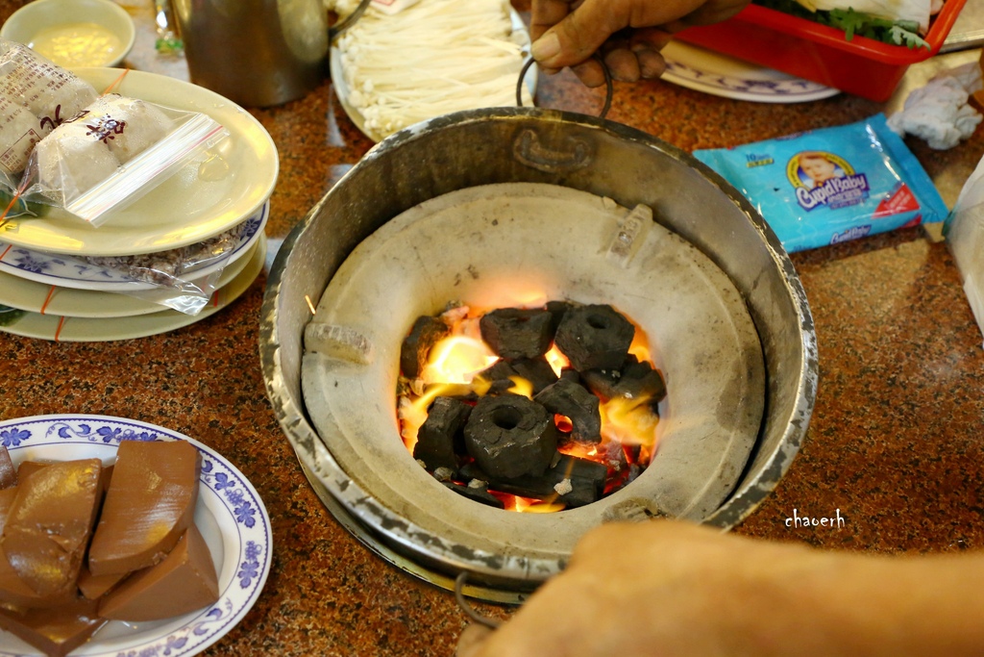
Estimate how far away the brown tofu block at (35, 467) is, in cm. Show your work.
Opposite edges: (18, 481), (51, 462)
Physical size ≈ 2.1 cm
Size in the image = √((51 - 18)² + (481 - 462)²) = 38 px
Focal length ≈ 1440 px
Distance = focal length · physical size / size in the image = 1440 · 2.1 / 38 = 79.6 cm
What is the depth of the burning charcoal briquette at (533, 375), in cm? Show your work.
Opposite edges: (513, 360), (536, 394)
Physical size ≈ 2.5 cm
Size in the image = √((536 - 513)² + (394 - 360)²) = 41 px
Distance = focal length · physical size / size in the image = 1440 · 2.5 / 41 = 87.8 cm
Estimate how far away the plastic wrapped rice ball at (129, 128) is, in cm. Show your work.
Opposite edges: (101, 96), (150, 146)
Physical size ≈ 4.1 cm
Size in the image = √((150 - 101)² + (146 - 96)²) = 70 px
Distance = focal length · physical size / size in the image = 1440 · 4.1 / 70 = 84.3 cm
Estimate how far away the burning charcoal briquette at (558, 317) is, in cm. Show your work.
Opposite edges: (555, 300), (555, 333)
Physical size ≈ 2.0 cm
Size in the image = 333 - 300 = 33 px
Distance = focal length · physical size / size in the image = 1440 · 2.0 / 33 = 87.3 cm
